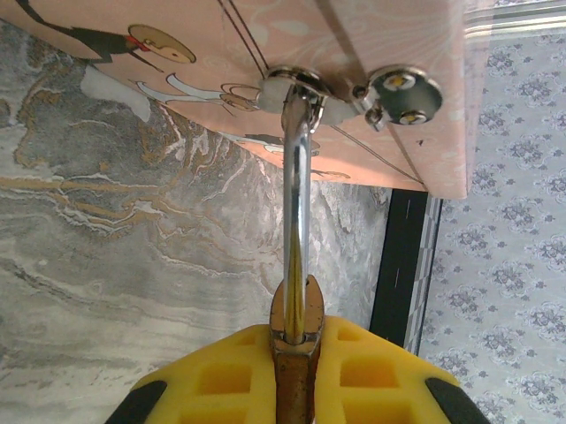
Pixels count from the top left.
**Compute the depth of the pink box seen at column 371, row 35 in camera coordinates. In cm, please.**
The depth is 4.8 cm.

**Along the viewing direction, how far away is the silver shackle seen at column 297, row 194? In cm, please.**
Estimated at 6.4 cm.

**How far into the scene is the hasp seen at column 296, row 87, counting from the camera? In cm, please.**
Approximately 6.4 cm.

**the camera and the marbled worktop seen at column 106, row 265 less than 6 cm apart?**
no

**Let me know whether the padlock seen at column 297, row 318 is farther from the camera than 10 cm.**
no

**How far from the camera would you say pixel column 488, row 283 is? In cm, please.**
It's about 61.6 cm away.

